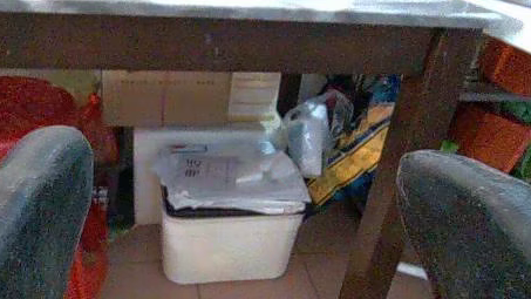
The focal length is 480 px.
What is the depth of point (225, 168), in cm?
104.0
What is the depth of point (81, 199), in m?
0.09
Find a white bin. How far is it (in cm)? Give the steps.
Pixel: (222, 247)
Edges: (163, 244), (289, 251)
Size in pixels = √((289 - 163)² + (251 - 244)²) = 126 px
True size ≈ 28.2 cm
Distance from the camera = focal length × true size / size in pixels = 480 × 28.2 / 126 = 107.4 cm
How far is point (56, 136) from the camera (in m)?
0.09
